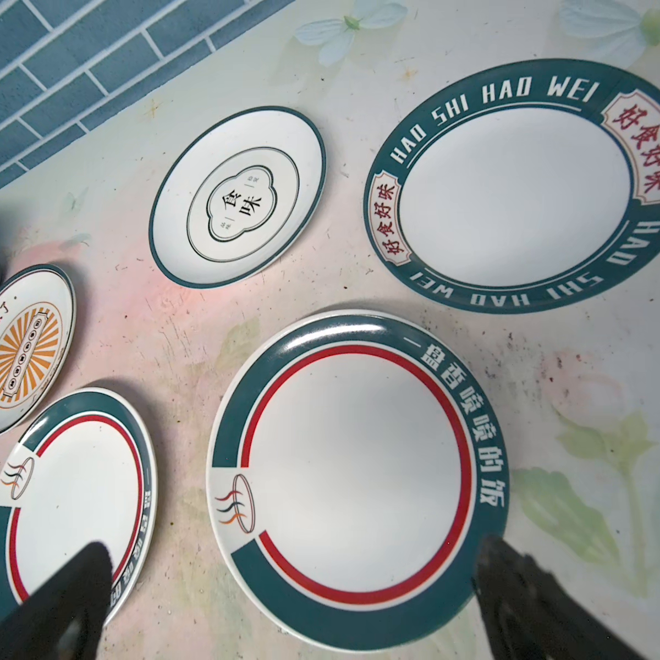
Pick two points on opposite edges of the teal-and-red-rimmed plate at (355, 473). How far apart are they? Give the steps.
Actual size ≈ 18.1 cm
Opposite edges: (206, 481), (509, 481)
Apparent size = 509 - 206 = 303 px
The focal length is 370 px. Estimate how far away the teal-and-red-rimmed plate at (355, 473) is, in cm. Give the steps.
Depth = focal length * actual size / apparent size = 370 * 18.1 / 303 = 22.1 cm
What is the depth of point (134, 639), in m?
0.258
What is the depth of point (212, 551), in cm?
25.7
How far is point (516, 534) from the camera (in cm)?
19.6
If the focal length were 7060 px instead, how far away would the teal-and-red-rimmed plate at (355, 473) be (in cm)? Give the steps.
Depth = focal length * actual size / apparent size = 7060 * 18.1 / 303 = 421.7 cm
